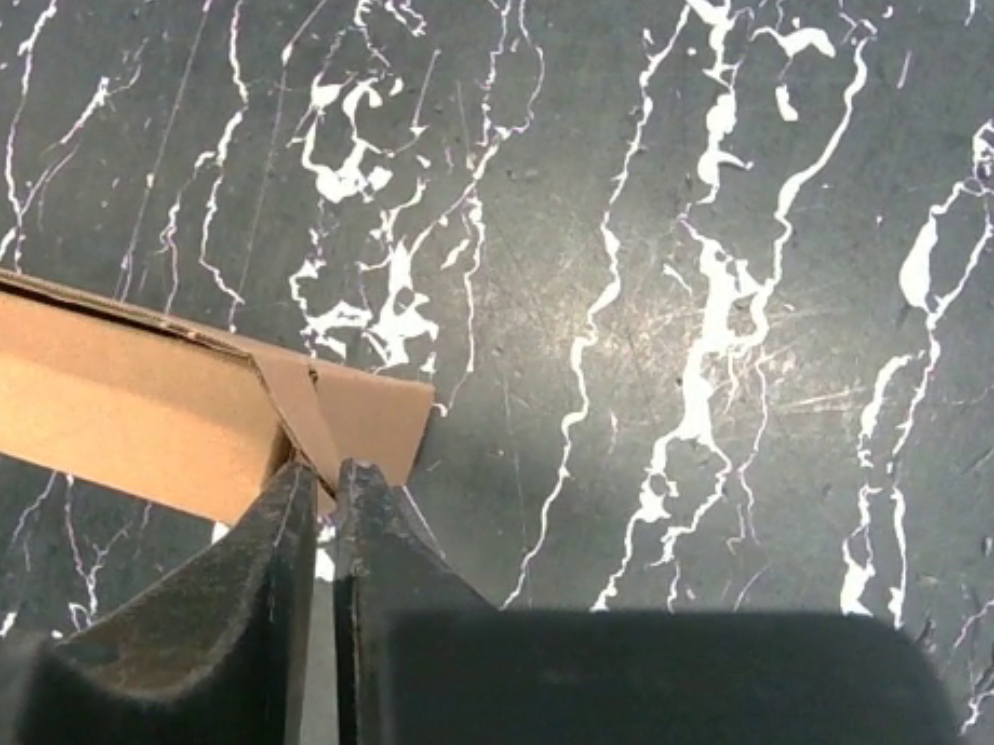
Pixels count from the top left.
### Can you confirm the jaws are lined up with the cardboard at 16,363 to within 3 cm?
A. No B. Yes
A

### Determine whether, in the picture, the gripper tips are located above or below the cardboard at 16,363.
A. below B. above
A

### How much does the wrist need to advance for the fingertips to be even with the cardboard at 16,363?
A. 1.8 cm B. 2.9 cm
B

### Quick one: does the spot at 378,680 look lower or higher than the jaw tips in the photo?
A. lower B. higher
A

